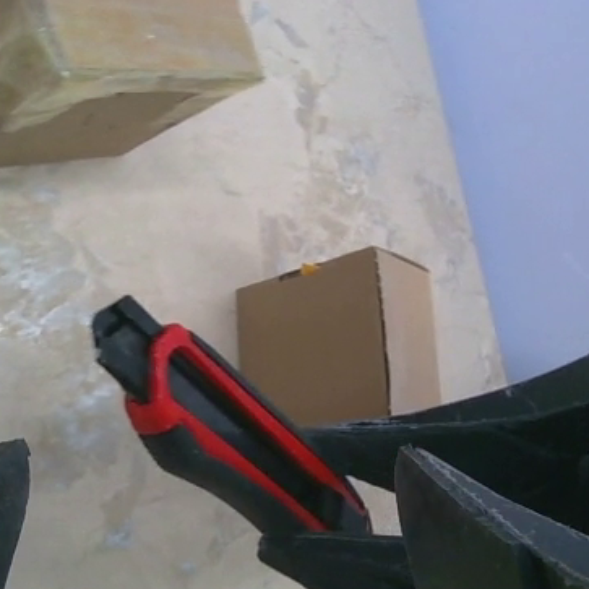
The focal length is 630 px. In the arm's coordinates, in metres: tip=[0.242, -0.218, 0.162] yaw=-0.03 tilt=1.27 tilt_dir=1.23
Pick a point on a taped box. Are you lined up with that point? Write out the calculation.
Taped box: at (20, 62)
Going straight down, the gripper lands at: (177, 467)
Error right in the image ≈ -0.031 m
Error up in the image ≈ 0.134 m
Image right, in the arm's axes = (cos(yaw), sin(yaw)) = (cos(-0.03), sin(-0.03)) = (1.000, -0.030)
Image up, in the arm's axes = (-sin(yaw), cos(yaw)) = (0.030, 1.000)
Move = error right * image right + error up * image up = -0.031 * (1.000, -0.030) + 0.134 * (0.030, 1.000) = (-0.027, 0.135) m
Target = tip + move = (0.242, -0.218) + (-0.027, 0.135) = (0.215, -0.083) m
Distance to move = sqrt((-0.027)^2 + 0.135^2) = 0.138 m
Lined up (within 0.02 m)? 0.138 >= 0.02, so no
